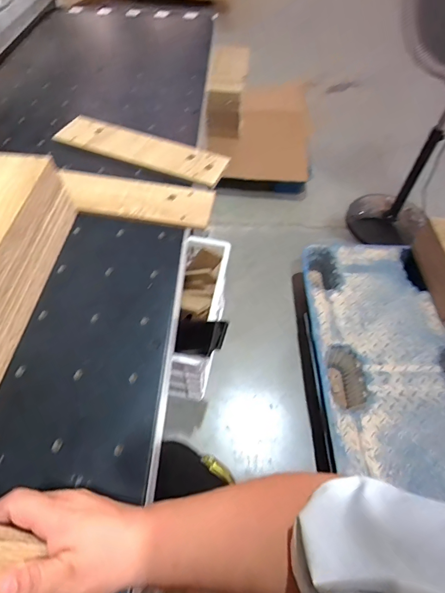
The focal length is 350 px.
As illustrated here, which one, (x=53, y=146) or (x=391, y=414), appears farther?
(x=391, y=414)

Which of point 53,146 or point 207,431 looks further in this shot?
point 207,431

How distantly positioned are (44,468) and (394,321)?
1274mm

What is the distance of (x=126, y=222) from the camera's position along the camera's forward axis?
0.608 m

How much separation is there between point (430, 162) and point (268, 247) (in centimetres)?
76.5

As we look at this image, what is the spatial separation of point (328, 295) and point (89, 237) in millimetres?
1047

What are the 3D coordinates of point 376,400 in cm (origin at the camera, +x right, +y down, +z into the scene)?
(51.0, 33.4, 122.5)

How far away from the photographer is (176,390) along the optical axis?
136.9 cm

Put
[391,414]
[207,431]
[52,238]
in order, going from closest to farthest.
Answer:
[52,238], [391,414], [207,431]

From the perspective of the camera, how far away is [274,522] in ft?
1.050

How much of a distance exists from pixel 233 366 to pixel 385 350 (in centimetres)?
59.5

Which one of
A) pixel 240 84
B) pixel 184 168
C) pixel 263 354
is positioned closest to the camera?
pixel 184 168

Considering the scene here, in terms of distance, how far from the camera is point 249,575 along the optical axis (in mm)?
307

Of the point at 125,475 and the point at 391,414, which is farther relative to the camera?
the point at 391,414

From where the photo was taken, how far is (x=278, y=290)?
1.585 meters

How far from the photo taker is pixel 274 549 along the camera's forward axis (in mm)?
312

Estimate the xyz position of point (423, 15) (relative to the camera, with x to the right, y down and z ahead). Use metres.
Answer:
(0.638, -0.894, 1.041)

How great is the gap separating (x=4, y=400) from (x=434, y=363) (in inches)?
51.89

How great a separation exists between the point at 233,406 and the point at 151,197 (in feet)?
3.131

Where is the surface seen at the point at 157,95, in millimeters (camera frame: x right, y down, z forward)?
(-160, -495, 819)

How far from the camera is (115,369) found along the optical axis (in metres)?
0.481

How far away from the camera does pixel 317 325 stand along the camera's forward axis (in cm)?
135.5

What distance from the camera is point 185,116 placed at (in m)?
0.792
